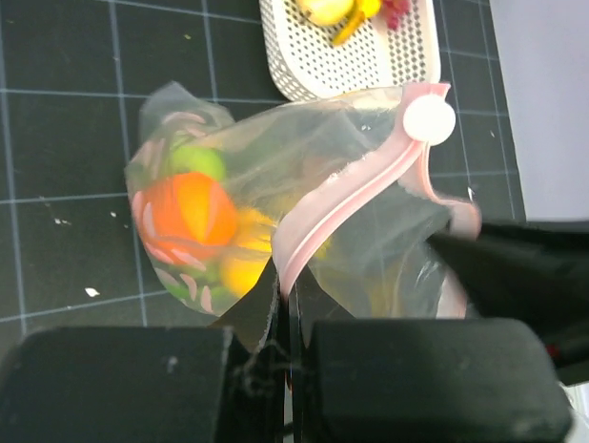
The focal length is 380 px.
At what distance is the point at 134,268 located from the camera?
39.2 centimetres

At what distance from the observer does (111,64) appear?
0.40 metres

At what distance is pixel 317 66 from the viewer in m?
0.51

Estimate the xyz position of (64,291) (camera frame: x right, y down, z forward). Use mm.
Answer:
(-224, 68, 362)

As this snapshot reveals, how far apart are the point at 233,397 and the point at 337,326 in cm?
1.4

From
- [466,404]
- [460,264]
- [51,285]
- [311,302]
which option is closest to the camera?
[466,404]

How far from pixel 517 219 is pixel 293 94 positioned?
18.98 inches

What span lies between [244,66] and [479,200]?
17.49 inches

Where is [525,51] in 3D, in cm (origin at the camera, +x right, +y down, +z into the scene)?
(44.5, -32.7, 70.9)

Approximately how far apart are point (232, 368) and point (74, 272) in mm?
393

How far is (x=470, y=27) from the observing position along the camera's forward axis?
67.3 cm

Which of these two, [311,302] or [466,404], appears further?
[311,302]

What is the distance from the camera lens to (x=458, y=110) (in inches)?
25.05

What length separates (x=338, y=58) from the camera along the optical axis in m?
0.53

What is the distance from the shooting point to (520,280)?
0.20m

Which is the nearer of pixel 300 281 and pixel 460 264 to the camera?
pixel 300 281

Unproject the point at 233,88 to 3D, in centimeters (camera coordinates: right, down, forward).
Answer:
(-7.6, -16.4, 46.0)

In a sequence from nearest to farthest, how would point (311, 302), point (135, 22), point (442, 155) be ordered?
1. point (311, 302)
2. point (135, 22)
3. point (442, 155)

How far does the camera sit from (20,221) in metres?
0.35

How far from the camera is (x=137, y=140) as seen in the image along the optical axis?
0.41 metres

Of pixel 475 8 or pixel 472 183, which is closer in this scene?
pixel 472 183

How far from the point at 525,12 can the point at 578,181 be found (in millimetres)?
337

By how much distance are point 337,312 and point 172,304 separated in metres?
0.35
